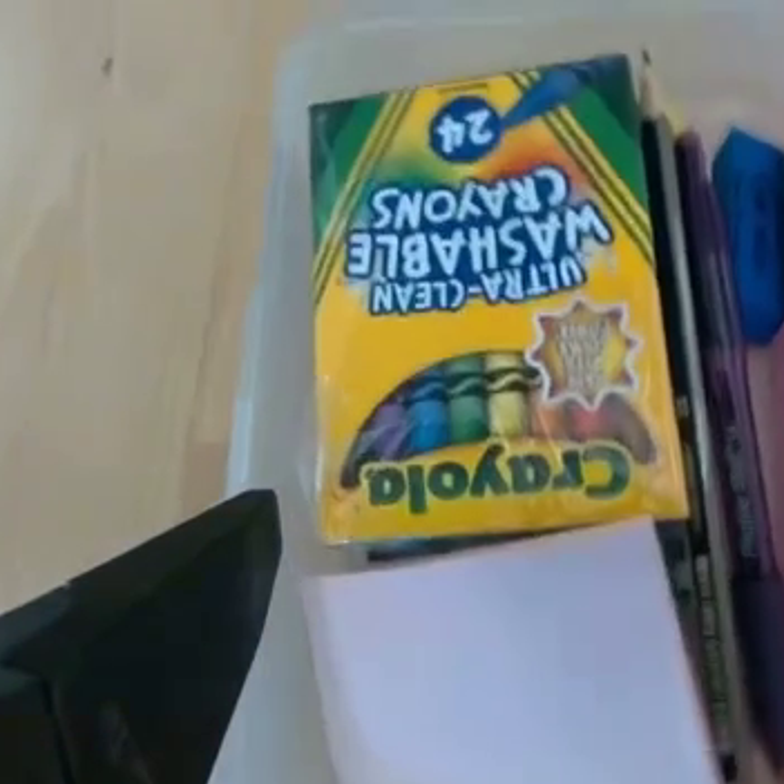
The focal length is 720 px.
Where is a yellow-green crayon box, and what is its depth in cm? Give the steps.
Location: (490, 313)
Edge pixels: (317, 323), (656, 285)
Apparent size = √((656 - 317)² + (323 - 285)²) = 341 px
Real size ≈ 6.8 cm
Depth = focal length · real size / apparent size = 720 · 6.8 / 341 = 14.4 cm
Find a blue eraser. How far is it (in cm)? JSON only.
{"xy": [751, 173], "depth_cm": 17.5}
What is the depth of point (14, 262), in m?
0.21
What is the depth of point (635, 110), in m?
0.15
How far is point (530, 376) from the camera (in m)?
0.14
